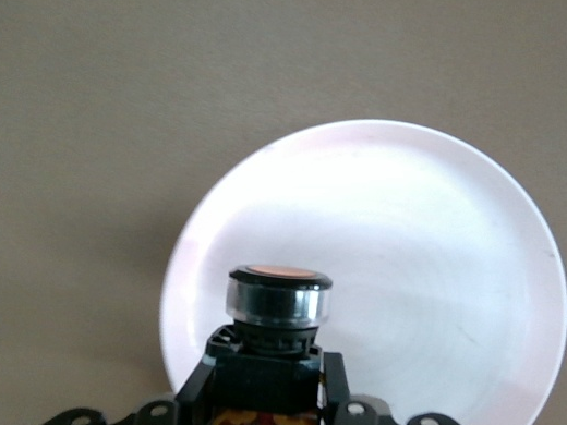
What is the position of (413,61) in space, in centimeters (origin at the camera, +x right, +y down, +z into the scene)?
(6.2, -7.1, 19.8)

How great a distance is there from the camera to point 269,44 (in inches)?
7.85

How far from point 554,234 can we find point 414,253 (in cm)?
7.3

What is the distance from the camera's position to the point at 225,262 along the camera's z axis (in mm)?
200

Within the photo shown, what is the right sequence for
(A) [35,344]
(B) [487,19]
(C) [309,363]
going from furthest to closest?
(A) [35,344]
(B) [487,19]
(C) [309,363]

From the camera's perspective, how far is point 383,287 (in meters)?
0.200

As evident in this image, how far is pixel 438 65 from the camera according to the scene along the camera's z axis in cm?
19.8

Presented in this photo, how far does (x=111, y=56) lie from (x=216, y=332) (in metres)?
0.140

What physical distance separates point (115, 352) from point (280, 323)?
0.122 meters

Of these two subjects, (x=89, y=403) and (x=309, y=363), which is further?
(x=89, y=403)

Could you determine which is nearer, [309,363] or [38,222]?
[309,363]

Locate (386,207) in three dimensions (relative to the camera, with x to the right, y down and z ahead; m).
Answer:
(0.048, -0.002, 0.195)

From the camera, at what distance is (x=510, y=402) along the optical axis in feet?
0.639

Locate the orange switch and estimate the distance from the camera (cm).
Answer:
(277, 306), 13.5 cm

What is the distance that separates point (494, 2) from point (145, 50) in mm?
165

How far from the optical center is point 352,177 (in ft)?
0.636

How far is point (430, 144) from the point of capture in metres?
0.185

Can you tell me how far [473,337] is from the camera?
0.200 metres
